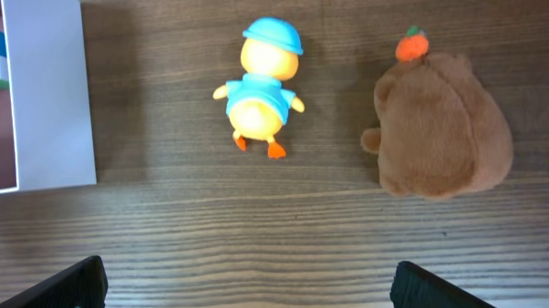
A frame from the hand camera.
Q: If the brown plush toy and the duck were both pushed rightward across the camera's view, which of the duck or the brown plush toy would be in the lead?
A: the brown plush toy
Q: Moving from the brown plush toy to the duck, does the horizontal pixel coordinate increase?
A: no
